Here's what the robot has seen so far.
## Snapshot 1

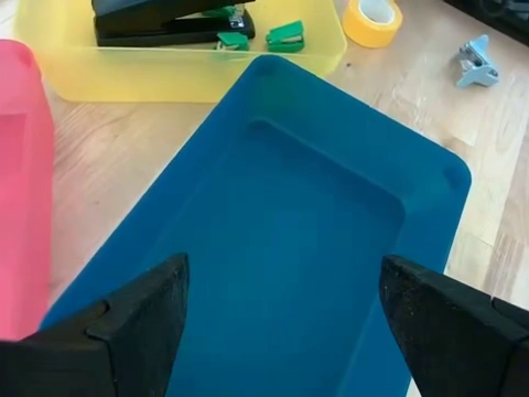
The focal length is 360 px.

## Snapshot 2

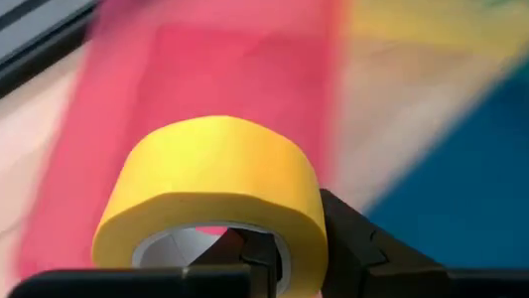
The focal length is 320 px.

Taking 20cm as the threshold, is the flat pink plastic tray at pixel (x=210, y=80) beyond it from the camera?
Yep.
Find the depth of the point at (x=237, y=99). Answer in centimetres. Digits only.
28.9
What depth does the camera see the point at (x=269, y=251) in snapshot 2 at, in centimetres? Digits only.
6.5
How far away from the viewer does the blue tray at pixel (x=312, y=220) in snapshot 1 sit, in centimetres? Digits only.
29.7
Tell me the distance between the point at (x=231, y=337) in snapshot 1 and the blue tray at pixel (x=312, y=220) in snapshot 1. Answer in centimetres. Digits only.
11.2
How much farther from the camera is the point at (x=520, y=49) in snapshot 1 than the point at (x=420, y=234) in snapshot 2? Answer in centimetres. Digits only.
20.5
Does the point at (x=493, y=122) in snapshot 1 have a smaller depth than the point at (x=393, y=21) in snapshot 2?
Nope.
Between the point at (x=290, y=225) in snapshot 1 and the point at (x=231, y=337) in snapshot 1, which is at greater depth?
point at (x=290, y=225) in snapshot 1
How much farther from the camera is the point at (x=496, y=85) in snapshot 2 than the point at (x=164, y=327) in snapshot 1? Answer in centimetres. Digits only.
20.4
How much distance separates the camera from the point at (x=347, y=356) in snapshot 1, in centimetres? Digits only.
25.7
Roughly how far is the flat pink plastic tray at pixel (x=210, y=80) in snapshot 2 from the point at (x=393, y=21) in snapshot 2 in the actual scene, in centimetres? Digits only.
18.5
